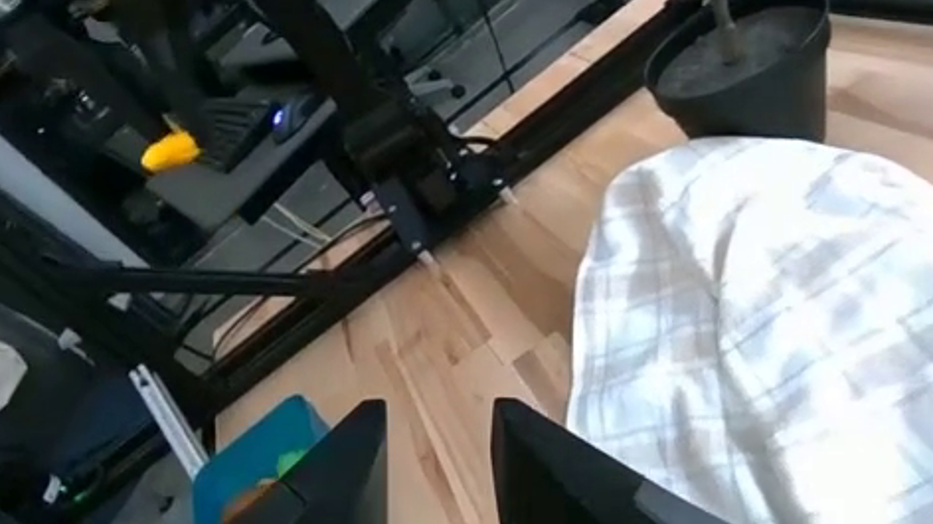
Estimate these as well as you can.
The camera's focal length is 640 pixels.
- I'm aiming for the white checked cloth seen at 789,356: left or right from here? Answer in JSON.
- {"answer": "right"}
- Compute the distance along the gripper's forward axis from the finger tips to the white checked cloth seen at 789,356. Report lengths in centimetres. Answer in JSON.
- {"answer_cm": 23.4}
